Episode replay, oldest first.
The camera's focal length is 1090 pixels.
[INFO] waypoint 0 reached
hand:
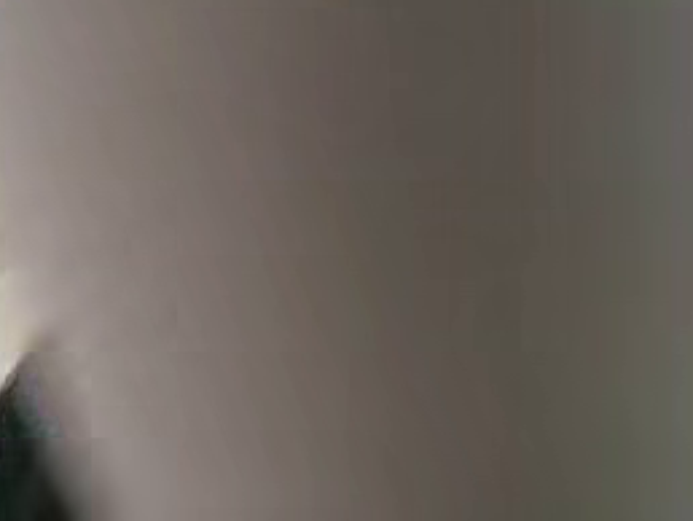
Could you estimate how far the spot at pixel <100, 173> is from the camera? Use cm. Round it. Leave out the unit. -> 9
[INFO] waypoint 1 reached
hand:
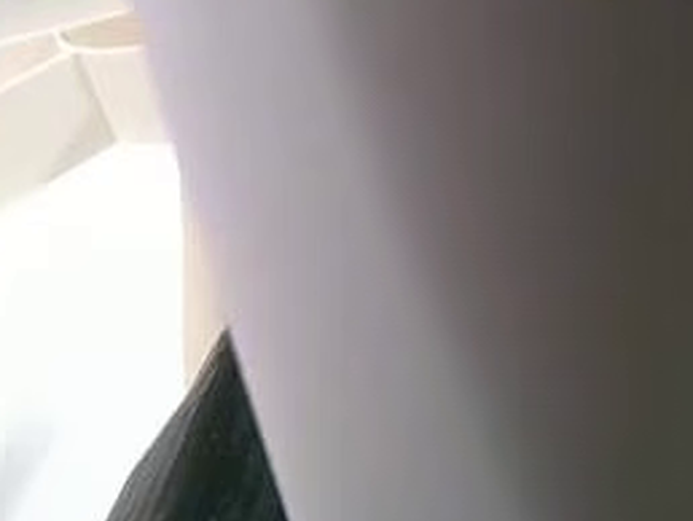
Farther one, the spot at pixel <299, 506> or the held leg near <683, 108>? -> spot at pixel <299, 506>
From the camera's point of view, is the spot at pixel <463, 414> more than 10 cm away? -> No.
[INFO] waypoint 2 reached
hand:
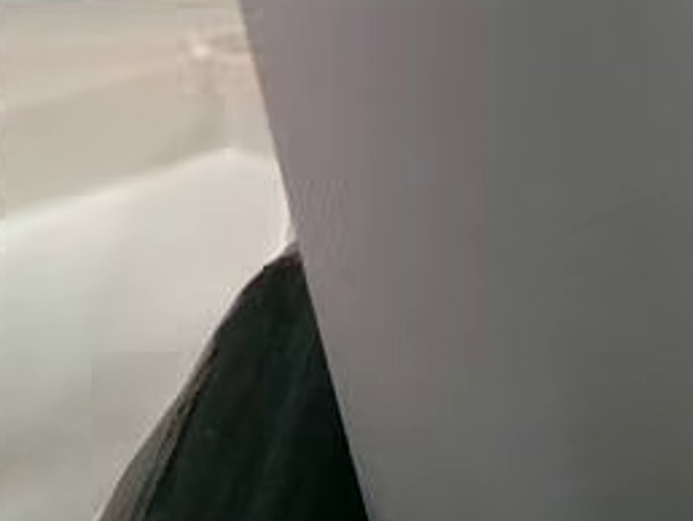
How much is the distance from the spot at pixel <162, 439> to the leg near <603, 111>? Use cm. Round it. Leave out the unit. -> 3
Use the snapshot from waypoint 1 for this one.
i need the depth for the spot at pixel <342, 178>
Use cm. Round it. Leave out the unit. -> 5
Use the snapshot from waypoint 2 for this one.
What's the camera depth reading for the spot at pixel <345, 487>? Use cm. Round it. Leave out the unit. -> 7
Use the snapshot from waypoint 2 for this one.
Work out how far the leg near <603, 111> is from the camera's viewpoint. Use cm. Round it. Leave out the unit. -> 5
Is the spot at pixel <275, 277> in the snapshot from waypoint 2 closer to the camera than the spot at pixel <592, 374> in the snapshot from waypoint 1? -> No.
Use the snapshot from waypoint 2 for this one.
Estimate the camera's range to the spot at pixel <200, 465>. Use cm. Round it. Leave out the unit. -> 6
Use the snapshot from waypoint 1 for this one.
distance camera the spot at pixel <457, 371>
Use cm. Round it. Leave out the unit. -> 6
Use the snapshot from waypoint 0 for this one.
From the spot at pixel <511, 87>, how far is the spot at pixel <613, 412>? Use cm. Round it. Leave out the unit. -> 2
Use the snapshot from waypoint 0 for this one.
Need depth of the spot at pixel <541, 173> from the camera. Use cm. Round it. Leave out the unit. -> 7
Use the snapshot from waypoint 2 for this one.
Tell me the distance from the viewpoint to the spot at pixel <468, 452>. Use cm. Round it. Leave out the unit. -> 6
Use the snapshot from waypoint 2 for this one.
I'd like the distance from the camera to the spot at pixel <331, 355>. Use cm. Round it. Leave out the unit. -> 6
